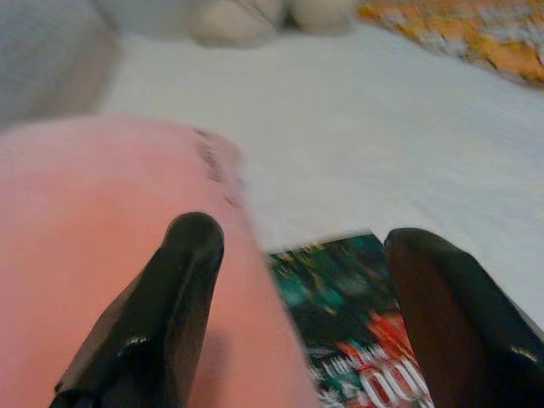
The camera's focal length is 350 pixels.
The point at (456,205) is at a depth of 39.6 cm.
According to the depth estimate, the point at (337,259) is 31.8 cm from the camera.
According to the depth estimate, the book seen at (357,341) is 25.1 cm from the camera.
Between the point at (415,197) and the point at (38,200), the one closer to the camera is the point at (38,200).
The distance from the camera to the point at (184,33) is 97.8 cm.
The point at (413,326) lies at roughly 8.8 cm from the camera.
